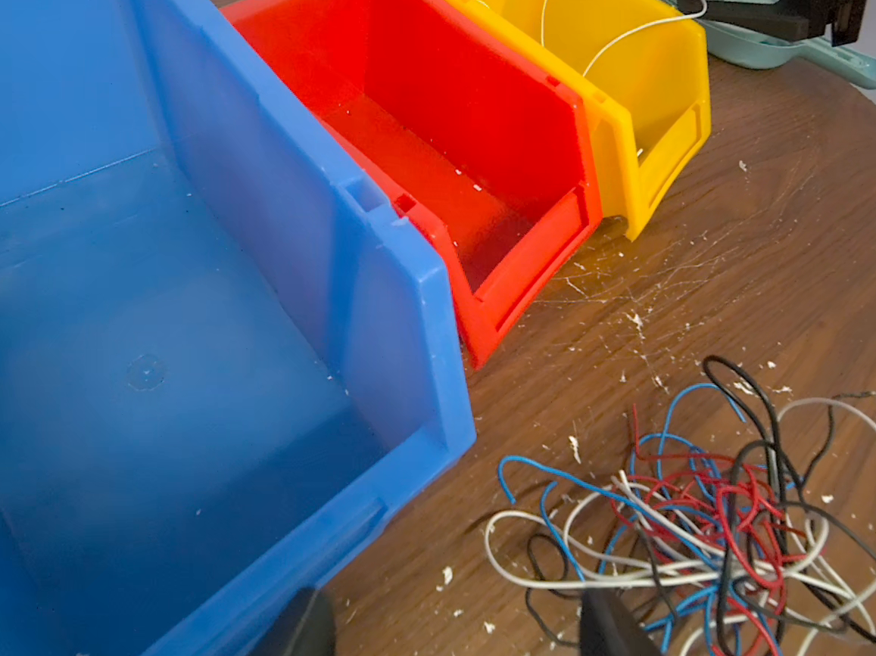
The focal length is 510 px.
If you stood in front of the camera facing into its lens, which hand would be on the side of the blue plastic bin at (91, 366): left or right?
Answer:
right
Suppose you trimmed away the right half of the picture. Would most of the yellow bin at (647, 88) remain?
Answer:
no
